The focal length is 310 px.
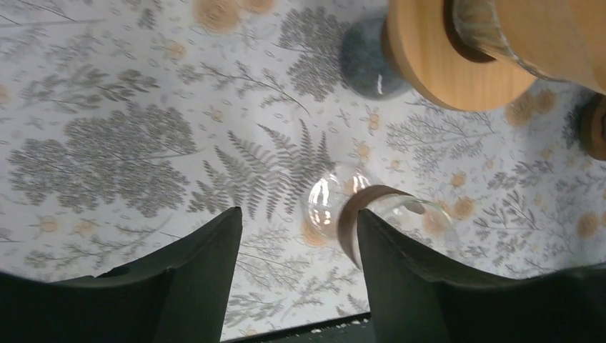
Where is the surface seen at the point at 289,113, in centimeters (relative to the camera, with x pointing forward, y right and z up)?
(31.0, -1.6, 6.1)

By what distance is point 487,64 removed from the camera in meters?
0.192

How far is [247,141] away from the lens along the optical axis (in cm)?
30.4

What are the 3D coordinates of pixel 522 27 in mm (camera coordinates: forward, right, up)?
(125, 90, 61)

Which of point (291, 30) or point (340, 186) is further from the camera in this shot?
point (340, 186)

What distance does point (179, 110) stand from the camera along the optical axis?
28.5 centimetres

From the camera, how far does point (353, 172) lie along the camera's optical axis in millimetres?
337

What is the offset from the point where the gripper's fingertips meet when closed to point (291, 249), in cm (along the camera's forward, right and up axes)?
(18.5, -1.2, -6.3)

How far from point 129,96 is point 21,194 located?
0.413ft

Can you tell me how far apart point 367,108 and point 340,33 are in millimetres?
81

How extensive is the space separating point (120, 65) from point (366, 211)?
10.09 inches

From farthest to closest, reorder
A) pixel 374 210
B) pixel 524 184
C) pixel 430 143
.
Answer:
pixel 524 184 > pixel 430 143 > pixel 374 210

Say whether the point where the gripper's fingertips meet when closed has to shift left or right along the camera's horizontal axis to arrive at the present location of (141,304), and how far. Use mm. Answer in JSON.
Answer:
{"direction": "left", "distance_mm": 29}

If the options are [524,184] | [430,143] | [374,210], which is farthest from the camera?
[524,184]

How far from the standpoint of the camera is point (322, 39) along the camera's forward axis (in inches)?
12.05

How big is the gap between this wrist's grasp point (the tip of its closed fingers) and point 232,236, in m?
0.034

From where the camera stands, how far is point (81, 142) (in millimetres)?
270

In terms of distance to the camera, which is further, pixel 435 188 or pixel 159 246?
pixel 435 188

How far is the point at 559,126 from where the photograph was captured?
397 mm

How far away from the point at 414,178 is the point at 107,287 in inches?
13.65

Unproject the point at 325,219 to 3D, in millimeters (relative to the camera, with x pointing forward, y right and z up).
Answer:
(338, 23, -49)

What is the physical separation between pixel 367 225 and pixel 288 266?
8.91 inches

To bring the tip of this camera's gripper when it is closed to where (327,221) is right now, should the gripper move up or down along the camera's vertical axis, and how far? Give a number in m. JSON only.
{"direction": "down", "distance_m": 0.032}

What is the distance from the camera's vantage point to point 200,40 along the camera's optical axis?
0.280 metres

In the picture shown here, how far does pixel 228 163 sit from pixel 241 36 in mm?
120

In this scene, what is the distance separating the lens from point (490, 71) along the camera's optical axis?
0.637 feet

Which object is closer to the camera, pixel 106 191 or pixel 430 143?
pixel 106 191
